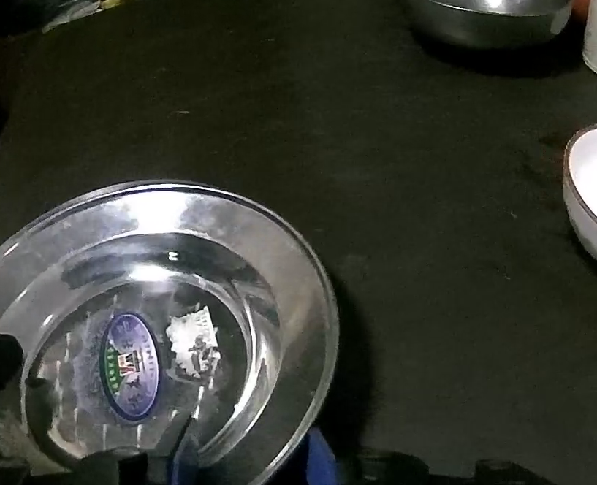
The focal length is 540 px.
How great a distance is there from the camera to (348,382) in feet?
0.68

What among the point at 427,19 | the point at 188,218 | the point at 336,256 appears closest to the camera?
the point at 188,218

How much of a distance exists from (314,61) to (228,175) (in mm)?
125

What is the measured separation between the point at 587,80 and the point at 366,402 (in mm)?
277

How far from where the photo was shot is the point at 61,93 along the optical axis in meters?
0.39

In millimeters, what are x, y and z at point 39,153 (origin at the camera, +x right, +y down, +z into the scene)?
(-176, -64, 338)

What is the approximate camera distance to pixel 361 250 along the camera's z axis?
249mm

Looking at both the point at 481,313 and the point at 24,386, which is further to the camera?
the point at 481,313

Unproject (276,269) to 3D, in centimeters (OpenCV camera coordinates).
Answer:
(-0.8, 0.9, 19.0)

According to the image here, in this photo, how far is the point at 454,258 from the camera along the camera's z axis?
23.9cm

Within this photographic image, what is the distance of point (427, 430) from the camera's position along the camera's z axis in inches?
7.42

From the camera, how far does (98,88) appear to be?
38.4 centimetres

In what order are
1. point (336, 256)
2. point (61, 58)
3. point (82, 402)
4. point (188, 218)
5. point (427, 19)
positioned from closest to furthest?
point (82, 402) < point (188, 218) < point (336, 256) < point (427, 19) < point (61, 58)

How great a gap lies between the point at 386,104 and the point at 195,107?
0.12 meters

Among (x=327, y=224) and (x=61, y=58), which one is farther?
(x=61, y=58)

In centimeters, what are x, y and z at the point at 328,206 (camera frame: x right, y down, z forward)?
(1.5, -1.8, 27.0)

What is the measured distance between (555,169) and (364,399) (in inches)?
6.62

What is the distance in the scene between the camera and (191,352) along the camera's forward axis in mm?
186

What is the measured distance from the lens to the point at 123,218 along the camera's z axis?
216 millimetres

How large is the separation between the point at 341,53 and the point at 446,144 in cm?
12.0

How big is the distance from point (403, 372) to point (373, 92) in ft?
0.63

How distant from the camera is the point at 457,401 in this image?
195 millimetres
